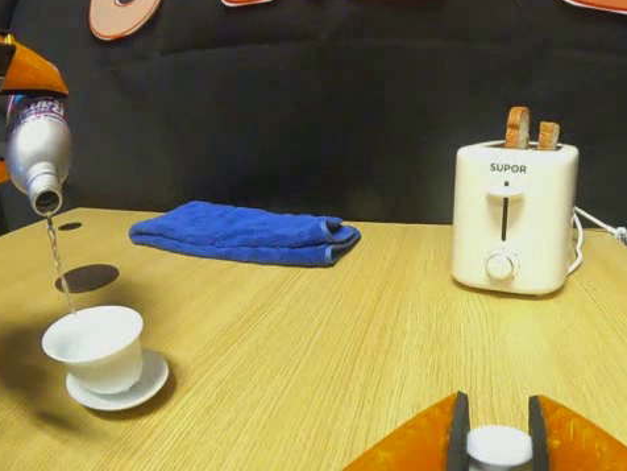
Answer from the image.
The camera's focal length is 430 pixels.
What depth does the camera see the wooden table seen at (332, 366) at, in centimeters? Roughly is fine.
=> About 31 cm.
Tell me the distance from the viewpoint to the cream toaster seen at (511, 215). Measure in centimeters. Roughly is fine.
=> Roughly 38 cm.
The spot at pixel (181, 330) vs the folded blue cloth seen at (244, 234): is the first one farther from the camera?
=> no
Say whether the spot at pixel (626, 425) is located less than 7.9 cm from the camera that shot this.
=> no
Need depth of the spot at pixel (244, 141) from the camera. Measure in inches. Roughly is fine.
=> 28 in.
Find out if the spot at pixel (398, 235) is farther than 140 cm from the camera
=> no
